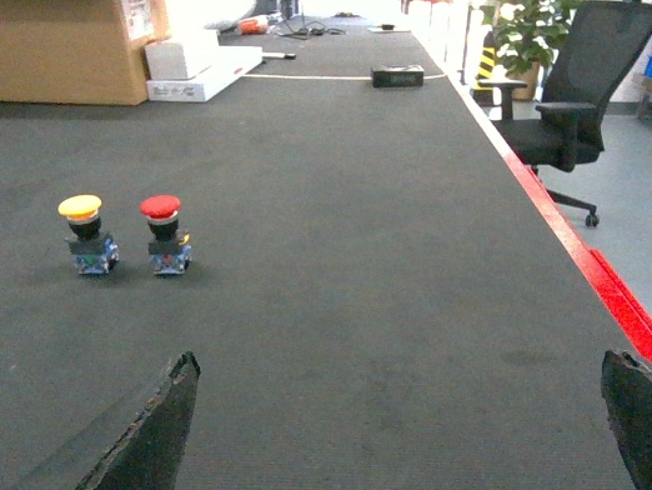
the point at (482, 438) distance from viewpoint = 34.4 cm
